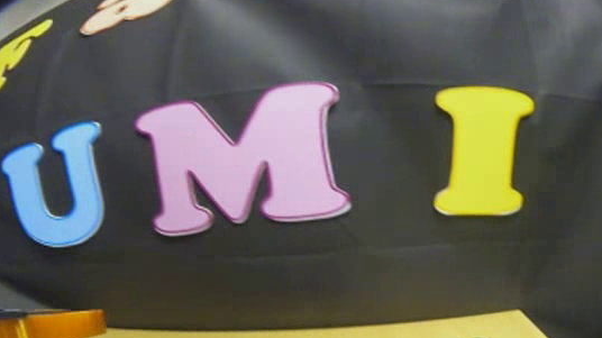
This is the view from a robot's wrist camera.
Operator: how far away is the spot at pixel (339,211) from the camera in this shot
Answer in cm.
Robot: I'd estimate 63.9 cm.
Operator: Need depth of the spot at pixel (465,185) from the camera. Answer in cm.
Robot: The depth is 58.6 cm.
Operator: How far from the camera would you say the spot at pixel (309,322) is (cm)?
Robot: Somewhere near 69.3 cm.
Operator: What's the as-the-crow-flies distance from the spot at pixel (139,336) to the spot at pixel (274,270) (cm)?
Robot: Roughly 45.3 cm.
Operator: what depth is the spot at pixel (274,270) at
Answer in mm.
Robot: Approximately 674 mm.
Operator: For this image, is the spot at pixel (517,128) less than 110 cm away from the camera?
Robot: yes
